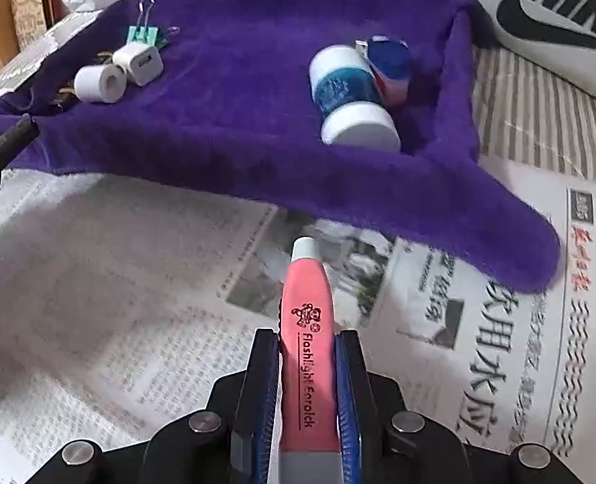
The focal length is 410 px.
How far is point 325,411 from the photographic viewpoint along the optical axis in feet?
0.333

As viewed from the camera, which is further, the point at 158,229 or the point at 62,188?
the point at 62,188

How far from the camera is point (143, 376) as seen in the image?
0.507 ft

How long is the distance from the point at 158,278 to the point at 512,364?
15.8 cm

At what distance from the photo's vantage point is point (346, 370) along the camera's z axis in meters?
0.097

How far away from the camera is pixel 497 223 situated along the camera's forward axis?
149 mm

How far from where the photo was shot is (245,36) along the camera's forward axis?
310 mm

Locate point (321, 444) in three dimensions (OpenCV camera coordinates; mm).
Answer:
(6, 52, 97)

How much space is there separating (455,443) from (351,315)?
96mm

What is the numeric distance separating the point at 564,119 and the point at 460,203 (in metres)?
0.149

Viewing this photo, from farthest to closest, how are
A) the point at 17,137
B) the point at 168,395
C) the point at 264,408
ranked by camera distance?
1. the point at 17,137
2. the point at 168,395
3. the point at 264,408

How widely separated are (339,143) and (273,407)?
124 millimetres

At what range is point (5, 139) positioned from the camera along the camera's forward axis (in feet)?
0.592

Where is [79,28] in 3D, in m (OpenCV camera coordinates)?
(-0.279, -0.269, 0.420)

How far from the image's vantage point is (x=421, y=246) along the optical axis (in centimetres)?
17.9

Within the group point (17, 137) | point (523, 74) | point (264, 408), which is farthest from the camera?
point (523, 74)

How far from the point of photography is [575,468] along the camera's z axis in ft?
0.362

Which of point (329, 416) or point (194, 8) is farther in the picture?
point (194, 8)

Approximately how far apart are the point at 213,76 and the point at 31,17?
29.86 inches

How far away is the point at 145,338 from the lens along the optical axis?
0.166 meters

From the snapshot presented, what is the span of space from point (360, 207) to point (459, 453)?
0.125 m

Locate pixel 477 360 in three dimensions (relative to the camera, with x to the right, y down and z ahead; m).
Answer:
(0.069, 0.046, 0.144)

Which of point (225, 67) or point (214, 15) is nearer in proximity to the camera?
point (225, 67)
